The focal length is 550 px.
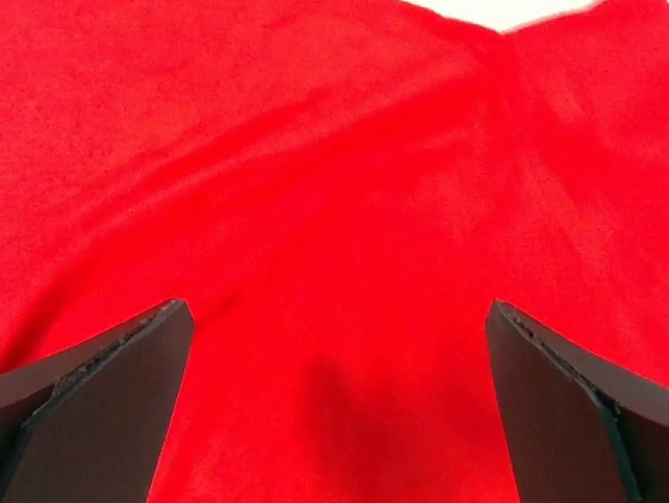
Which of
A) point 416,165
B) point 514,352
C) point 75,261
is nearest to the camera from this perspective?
point 514,352

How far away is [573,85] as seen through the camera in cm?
24.8

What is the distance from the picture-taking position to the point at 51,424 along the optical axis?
0.085 m

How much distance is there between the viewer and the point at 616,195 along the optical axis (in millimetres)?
245

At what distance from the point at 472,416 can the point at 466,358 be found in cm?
2.8

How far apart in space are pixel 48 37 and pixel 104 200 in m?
0.099

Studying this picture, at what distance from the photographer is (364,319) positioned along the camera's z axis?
0.893ft

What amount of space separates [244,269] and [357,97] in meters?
0.103

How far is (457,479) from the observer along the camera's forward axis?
261mm

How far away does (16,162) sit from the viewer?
316 millimetres

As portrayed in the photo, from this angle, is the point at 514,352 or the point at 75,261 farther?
the point at 75,261

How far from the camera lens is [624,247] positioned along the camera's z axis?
244 millimetres

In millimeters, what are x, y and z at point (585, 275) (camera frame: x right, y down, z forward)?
(115, 11, 248)

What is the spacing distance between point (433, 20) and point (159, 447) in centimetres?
22.4

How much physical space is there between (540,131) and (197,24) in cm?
18.3

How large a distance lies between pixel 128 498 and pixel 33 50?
28.8 cm

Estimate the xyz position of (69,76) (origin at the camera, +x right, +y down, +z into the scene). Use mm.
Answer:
(-146, -96, 309)

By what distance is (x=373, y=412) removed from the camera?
270 mm

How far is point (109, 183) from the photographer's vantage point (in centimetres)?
30.2

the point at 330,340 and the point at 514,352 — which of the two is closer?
the point at 514,352

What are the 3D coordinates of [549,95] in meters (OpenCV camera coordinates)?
(0.100, -0.073, 0.251)

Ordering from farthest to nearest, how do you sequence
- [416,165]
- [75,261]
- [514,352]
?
[75,261]
[416,165]
[514,352]

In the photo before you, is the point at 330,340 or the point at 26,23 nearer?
the point at 330,340
